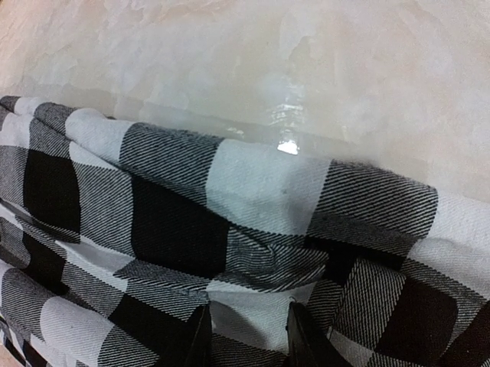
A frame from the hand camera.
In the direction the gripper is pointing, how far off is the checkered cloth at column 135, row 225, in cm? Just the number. 1.6
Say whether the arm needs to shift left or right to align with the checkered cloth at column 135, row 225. left
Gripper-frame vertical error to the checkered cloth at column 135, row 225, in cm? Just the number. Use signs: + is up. 3.3
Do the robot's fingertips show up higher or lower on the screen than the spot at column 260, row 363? higher
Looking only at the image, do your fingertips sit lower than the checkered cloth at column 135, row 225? yes
